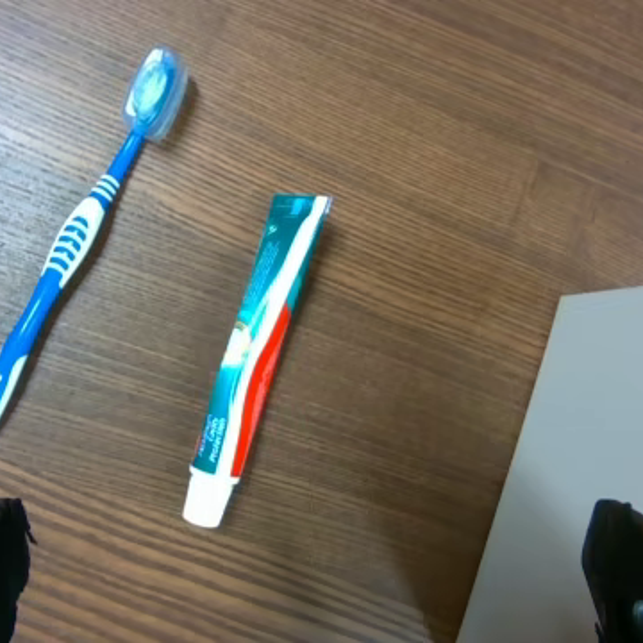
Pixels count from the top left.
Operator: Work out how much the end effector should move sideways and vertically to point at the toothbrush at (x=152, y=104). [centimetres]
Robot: left 6.3, up 4.9
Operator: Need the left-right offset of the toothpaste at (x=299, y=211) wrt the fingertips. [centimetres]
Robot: left 0.4
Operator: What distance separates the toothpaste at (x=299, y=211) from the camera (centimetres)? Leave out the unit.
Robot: 24.3
